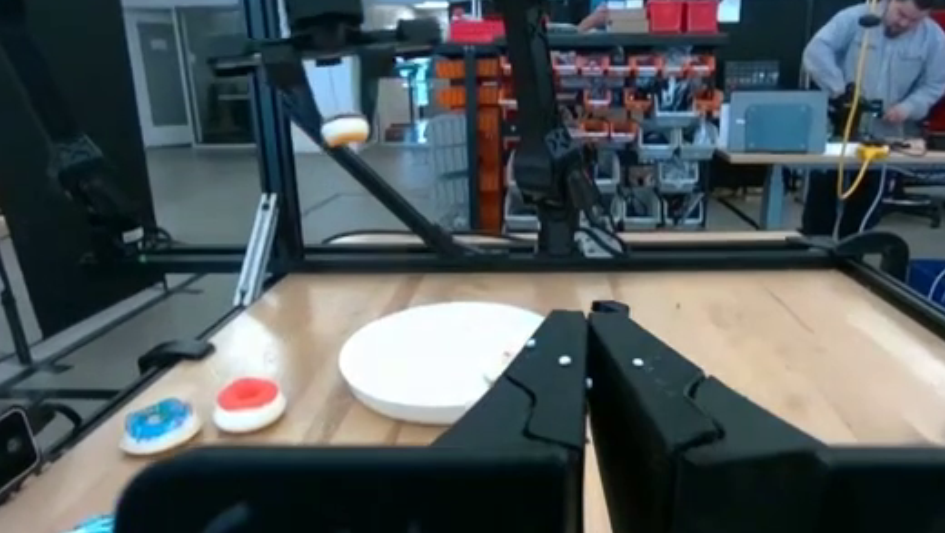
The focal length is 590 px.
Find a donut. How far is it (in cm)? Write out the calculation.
Position in the image: (251, 401)
Edges: (217, 404), (284, 404)
Span in pixels = 284 - 217 = 67 px
Physical span: about 4.7 cm
Distance from the camera = focal length * physical span / span in pixels = 590 * 4.7 / 67 = 41.4 cm
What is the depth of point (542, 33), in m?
0.681
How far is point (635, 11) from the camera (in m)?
2.189
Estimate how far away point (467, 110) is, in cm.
250.2
